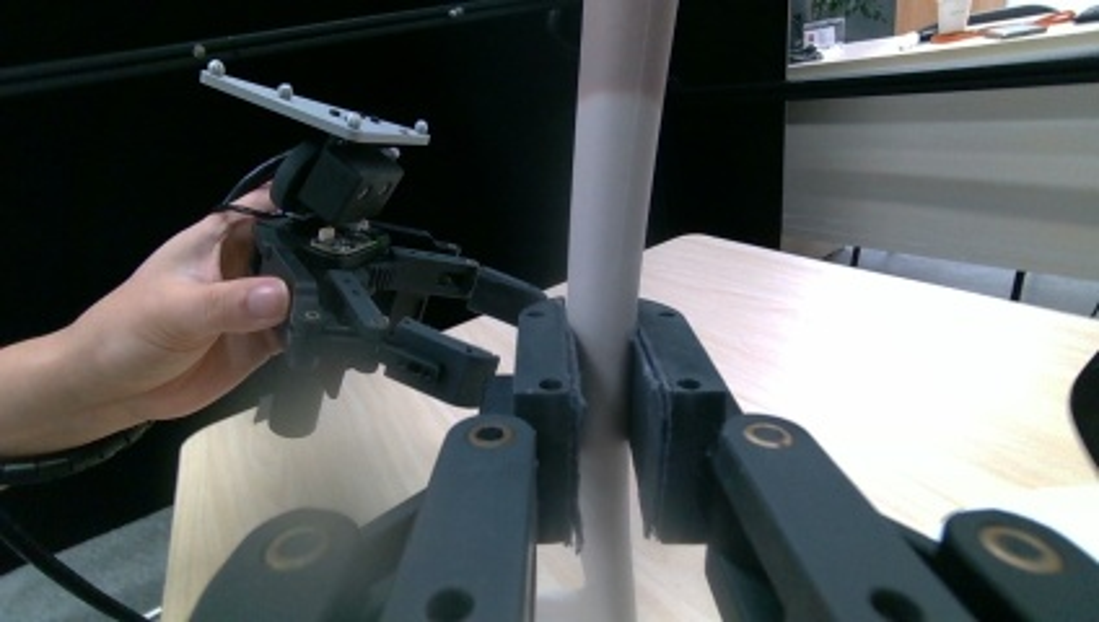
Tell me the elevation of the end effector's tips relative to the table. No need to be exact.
Approx. 18 cm.
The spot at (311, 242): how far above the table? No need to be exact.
Approx. 18 cm.
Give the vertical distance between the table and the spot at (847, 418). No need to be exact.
Approx. 0 cm.
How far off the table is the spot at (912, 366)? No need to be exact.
Approx. 0 cm.
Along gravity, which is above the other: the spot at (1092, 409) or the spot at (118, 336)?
The spot at (118, 336).
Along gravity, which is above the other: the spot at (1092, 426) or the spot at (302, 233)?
The spot at (302, 233).
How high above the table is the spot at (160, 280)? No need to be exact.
Approx. 18 cm.
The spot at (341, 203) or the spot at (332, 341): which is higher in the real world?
The spot at (341, 203).
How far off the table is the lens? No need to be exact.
Approx. 23 cm.
